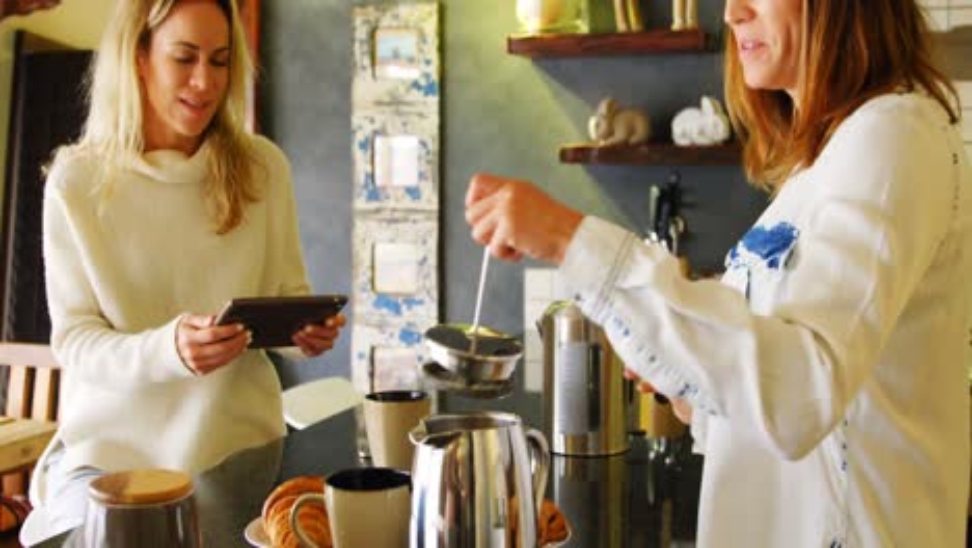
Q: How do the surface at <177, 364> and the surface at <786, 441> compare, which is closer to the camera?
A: the surface at <786, 441>
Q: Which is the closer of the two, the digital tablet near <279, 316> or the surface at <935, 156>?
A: the surface at <935, 156>
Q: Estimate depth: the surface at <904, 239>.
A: 1.55 metres
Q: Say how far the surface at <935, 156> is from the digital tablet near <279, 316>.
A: 1.09 metres
